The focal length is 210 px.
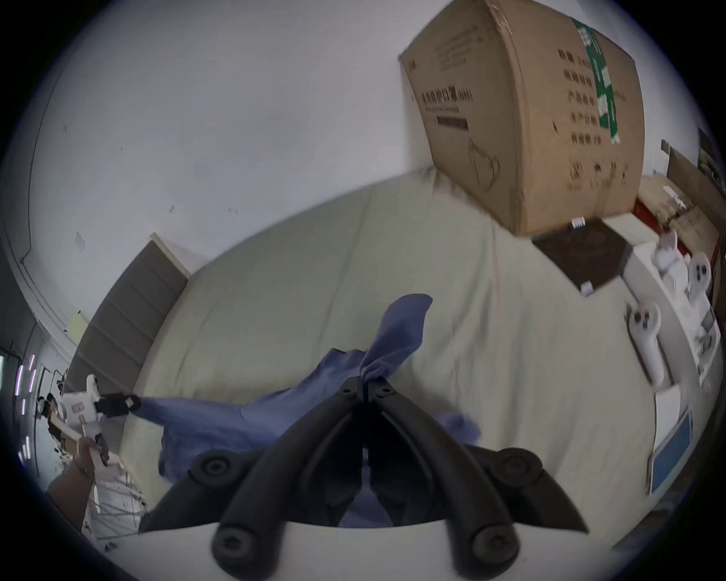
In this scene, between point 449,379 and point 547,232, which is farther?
point 547,232

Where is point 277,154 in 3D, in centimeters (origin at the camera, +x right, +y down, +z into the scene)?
(-34.9, -55.9, 72.0)

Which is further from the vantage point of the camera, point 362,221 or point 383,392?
point 362,221

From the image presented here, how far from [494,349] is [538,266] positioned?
0.19 m

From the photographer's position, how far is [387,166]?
795 mm

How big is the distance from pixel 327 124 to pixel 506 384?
933mm

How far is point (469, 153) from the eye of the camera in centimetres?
43.3

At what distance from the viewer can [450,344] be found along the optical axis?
276 mm

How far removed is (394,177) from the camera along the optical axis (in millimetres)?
795

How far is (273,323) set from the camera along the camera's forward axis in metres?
0.44

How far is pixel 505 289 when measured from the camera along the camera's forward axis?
29.7 cm

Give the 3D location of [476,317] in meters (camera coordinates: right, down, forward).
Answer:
(0.167, 0.040, 0.286)

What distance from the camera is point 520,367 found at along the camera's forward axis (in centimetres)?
21.4

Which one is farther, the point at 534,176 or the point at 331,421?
the point at 534,176

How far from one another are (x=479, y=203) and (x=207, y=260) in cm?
135.0

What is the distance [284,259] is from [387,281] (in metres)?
0.37

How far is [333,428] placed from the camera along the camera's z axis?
0.07 meters

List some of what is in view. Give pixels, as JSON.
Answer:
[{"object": "sleeve", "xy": [400, 335]}]
